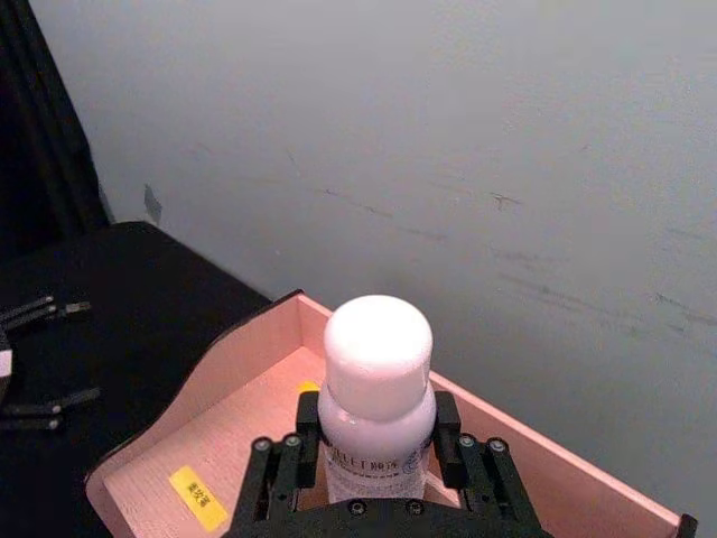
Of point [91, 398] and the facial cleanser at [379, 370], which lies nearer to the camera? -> facial cleanser at [379, 370]
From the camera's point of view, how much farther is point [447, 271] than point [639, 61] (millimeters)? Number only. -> 146
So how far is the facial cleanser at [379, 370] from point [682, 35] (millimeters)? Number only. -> 212
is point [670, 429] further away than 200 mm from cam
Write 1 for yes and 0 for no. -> 1
